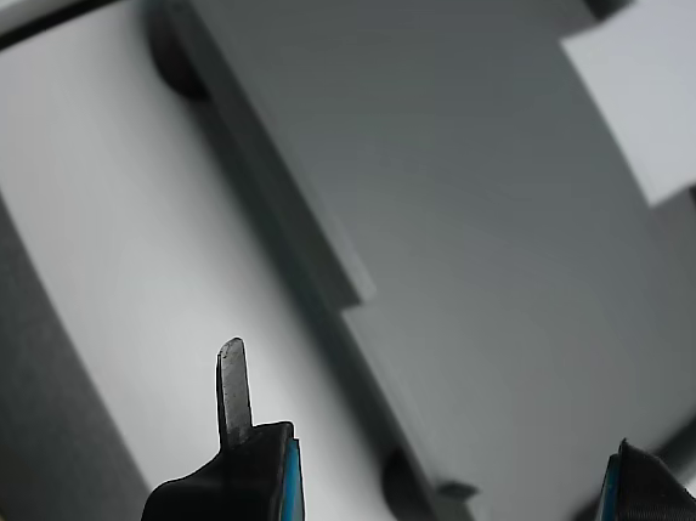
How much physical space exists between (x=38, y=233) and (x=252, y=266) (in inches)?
3.24

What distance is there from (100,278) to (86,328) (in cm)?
1.9

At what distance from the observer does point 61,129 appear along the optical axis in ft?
0.963

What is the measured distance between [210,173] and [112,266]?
52mm

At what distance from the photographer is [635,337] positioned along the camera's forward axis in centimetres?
30.0

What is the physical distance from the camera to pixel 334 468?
307mm

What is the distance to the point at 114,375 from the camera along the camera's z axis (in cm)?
28.4

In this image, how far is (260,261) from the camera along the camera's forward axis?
31.1 centimetres

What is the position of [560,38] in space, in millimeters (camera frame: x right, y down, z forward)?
(86, -92, 323)

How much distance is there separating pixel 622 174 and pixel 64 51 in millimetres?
225

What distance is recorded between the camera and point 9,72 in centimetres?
29.0

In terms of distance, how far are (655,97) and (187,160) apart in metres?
0.238

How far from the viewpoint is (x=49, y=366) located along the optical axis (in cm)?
27.6

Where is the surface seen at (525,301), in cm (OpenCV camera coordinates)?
(6.2, 1.4, 28.8)

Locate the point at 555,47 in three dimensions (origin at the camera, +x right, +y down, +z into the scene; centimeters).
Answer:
(8.3, -8.7, 32.1)

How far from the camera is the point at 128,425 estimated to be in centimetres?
28.3

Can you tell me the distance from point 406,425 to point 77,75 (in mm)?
179

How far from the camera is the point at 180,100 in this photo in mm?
312
